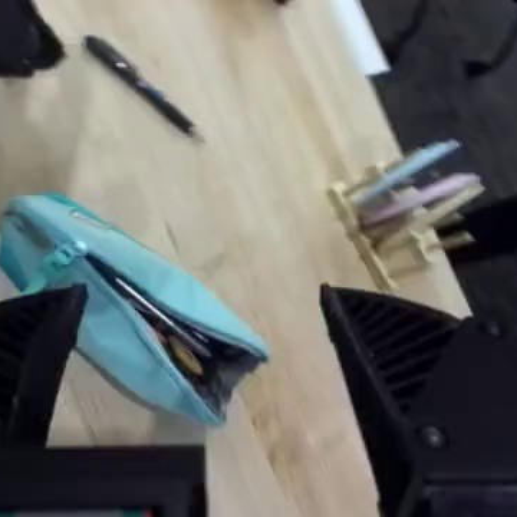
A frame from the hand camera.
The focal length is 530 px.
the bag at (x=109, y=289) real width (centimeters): 10
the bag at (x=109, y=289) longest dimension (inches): 9
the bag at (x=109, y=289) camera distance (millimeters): 364
